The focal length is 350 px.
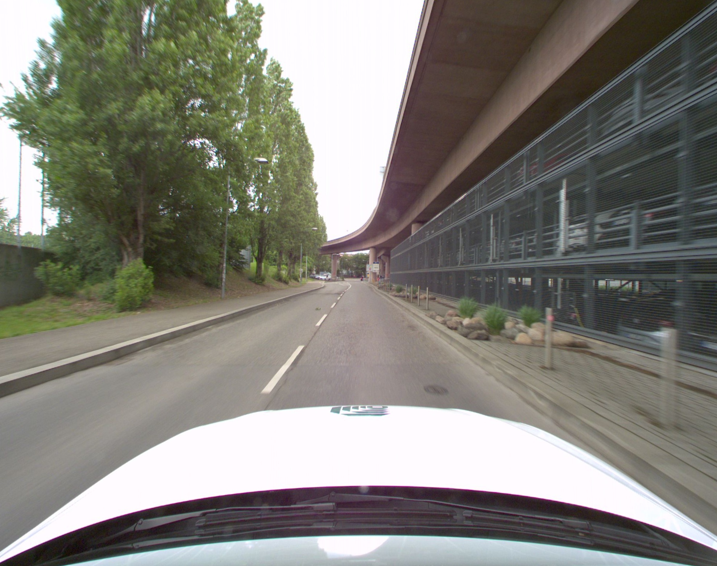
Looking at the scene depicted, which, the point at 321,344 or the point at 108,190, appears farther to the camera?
the point at 108,190

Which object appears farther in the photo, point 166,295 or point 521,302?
point 166,295

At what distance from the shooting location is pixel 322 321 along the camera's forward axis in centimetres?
1173

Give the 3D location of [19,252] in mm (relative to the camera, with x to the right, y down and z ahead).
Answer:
(-15955, -1410, 16341)

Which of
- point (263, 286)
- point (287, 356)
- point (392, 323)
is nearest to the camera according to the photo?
point (287, 356)

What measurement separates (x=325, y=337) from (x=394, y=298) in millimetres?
12544

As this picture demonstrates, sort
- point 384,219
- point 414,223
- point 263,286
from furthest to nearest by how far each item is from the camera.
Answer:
point 384,219, point 414,223, point 263,286

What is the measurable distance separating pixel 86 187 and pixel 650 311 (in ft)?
54.7

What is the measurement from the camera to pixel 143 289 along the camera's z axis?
13683 millimetres

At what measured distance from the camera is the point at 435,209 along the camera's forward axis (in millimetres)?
35576

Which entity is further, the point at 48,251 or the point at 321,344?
the point at 48,251

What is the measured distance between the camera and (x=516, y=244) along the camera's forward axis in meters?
12.6

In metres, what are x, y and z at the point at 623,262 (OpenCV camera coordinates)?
(6.01, -0.47, 8.03)

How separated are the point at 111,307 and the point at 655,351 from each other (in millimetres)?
16737

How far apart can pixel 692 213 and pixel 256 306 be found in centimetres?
1425

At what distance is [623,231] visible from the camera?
7.53 m

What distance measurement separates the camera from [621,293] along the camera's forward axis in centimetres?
756

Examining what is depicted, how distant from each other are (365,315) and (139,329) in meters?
7.30

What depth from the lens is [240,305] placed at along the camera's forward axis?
15915 mm

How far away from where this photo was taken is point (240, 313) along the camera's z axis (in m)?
13.4

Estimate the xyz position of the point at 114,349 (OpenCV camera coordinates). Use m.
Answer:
(-4.52, 1.21, 6.48)

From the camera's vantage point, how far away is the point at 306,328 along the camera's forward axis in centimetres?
1014

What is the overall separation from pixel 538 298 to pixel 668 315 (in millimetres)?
4721
